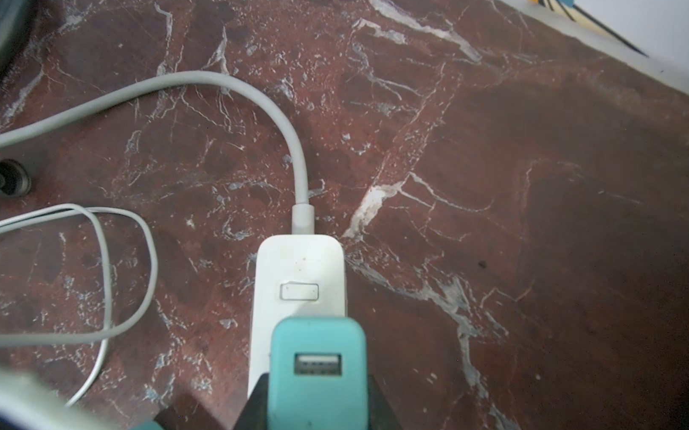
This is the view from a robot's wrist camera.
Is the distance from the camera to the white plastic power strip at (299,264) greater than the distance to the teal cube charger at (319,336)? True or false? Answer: True
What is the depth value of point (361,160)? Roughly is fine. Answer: The depth is 0.17 meters.
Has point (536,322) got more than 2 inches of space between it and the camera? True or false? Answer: True
